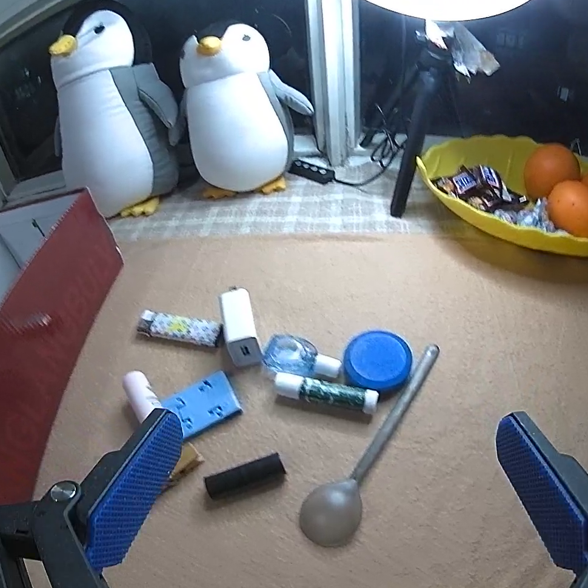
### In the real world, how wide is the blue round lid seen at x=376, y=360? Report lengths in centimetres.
around 5.0 centimetres

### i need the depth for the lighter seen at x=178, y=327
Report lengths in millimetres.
around 291 millimetres

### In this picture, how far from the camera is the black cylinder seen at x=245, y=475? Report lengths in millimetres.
around 207 millimetres

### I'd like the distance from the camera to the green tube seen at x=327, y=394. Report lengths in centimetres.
around 24.3 centimetres

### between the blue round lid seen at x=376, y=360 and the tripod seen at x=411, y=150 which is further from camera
the tripod

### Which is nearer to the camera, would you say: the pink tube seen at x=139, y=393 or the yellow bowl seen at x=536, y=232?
the pink tube

